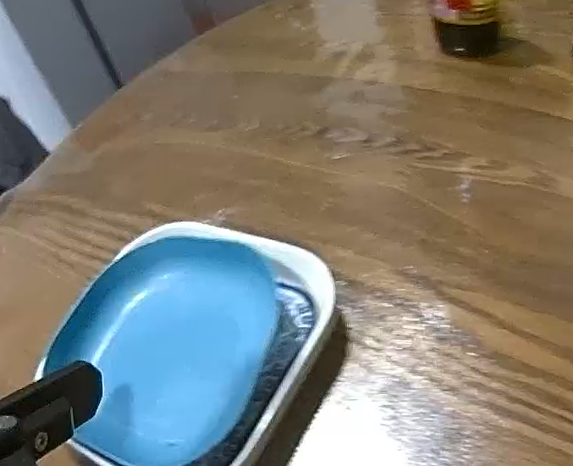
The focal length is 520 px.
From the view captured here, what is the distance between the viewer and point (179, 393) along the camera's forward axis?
0.250 metres

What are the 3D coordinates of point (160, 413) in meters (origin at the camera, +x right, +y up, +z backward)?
(-0.064, -0.088, -0.245)

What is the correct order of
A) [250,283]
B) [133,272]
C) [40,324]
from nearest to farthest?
[250,283]
[133,272]
[40,324]

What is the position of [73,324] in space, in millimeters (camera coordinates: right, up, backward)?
(-124, -48, -283)

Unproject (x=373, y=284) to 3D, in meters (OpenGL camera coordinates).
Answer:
(0.049, -0.028, -0.289)

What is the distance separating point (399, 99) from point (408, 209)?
0.138 meters

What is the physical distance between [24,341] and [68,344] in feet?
0.272

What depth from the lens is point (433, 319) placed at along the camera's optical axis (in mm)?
262

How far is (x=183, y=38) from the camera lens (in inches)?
52.12

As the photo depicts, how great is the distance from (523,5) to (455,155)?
323 millimetres

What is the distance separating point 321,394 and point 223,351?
55mm

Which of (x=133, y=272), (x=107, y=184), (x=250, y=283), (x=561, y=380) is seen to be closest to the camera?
(x=561, y=380)

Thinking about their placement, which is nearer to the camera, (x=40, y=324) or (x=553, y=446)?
(x=553, y=446)

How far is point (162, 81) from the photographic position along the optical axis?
1.858ft

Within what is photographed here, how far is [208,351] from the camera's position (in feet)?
0.860

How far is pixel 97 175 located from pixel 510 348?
1.233 feet

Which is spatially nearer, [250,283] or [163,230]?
[250,283]

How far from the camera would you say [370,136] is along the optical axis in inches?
15.35

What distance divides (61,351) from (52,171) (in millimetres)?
281

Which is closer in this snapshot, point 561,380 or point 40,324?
point 561,380

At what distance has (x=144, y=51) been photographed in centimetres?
142.8

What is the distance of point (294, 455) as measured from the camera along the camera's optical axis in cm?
22.7

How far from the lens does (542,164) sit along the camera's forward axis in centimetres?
32.9
